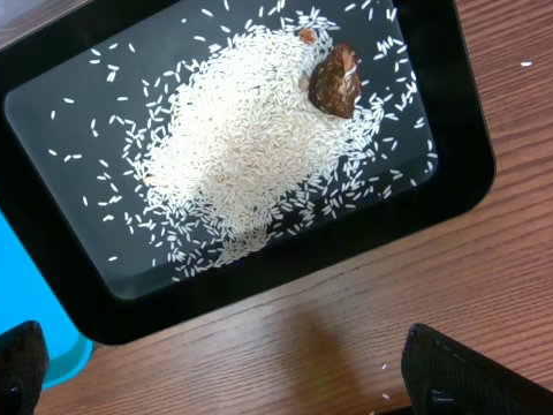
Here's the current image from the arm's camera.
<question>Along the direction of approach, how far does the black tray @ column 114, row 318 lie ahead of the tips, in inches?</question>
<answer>5.4 inches</answer>
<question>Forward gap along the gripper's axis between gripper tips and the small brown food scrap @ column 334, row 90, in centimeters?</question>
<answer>13.7 centimeters</answer>
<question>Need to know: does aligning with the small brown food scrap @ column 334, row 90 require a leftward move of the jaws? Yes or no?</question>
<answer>No</answer>
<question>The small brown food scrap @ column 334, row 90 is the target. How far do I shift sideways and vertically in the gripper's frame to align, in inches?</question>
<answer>2.3 inches to the right, 1.7 inches up</answer>
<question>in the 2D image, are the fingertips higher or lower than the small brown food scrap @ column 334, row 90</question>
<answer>Lower</answer>
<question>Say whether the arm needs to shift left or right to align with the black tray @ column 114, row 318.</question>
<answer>Left</answer>
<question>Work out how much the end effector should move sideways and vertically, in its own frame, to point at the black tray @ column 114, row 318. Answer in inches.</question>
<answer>3.1 inches to the left, 4.4 inches down</answer>
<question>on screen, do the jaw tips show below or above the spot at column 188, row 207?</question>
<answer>Below</answer>
